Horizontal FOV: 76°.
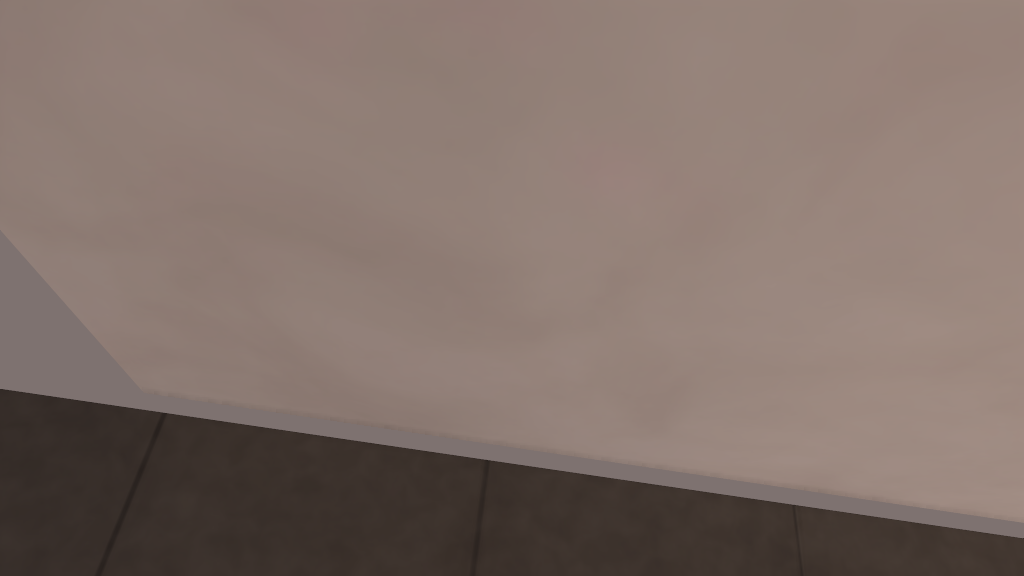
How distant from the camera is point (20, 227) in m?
0.780

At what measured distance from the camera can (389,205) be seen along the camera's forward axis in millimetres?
670

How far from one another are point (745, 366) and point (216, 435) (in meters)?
0.922

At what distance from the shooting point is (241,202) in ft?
2.272

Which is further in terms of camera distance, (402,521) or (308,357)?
(402,521)

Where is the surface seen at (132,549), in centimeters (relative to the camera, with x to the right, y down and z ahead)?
(-62.5, 43.1, 108.5)

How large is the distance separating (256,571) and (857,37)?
1122 mm

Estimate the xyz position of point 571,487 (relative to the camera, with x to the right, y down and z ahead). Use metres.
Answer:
(0.112, 0.374, 1.236)

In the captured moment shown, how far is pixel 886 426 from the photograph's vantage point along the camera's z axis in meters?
0.998

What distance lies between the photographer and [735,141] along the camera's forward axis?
549 millimetres

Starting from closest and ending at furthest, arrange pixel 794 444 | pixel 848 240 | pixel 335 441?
pixel 848 240, pixel 794 444, pixel 335 441

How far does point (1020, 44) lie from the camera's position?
17.66 inches

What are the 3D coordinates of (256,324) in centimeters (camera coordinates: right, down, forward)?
(-36.1, 5.2, 93.1)

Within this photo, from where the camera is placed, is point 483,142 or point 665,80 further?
point 483,142

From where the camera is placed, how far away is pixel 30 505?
1.099m

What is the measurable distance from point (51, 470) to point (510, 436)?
2.602 ft

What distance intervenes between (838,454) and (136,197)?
43.52 inches

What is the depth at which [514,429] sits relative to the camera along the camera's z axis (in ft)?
3.860

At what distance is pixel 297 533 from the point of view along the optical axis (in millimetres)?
1131

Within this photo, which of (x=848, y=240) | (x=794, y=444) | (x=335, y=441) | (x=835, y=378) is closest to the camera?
(x=848, y=240)

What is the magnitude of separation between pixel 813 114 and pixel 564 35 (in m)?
0.207

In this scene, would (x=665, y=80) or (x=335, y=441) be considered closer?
(x=665, y=80)

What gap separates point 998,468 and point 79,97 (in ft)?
4.518
